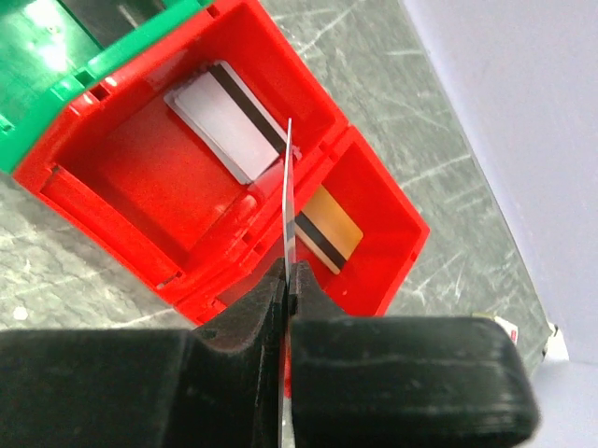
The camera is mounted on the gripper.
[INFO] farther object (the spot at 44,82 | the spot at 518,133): The spot at 518,133
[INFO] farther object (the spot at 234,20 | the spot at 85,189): The spot at 234,20
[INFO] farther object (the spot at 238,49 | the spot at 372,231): The spot at 372,231
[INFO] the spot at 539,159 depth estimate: 18.2 inches
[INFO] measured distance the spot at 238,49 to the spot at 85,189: 5.8 inches
